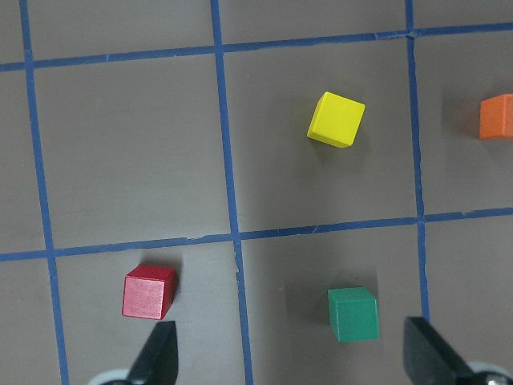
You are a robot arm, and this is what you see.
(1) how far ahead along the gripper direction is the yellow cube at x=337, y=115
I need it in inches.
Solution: Estimated 11.0 inches.
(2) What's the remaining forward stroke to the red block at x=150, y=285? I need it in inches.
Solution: About 10.2 inches.
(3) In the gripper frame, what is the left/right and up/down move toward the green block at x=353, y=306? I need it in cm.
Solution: In the end effector's frame, pointing the fingers straight at the green block at x=353, y=306 calls for a shift of 9.7 centimeters to the right and 10.5 centimeters down.
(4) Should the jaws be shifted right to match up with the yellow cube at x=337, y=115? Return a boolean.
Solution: true
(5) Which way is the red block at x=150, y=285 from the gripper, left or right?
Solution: Left, judging by the image.
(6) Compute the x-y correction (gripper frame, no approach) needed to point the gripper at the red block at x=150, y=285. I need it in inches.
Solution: The in-plane displacement from the gripper axis to the red block at x=150, y=285 amounts to 5.5 inches to the left and 3.1 inches down.
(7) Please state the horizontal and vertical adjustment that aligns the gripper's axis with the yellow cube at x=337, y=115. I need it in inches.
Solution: Go 3.0 inches to the right and 4.6 inches up.
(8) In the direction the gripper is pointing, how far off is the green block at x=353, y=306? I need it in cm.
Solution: About 26.4 centimeters, forward only.
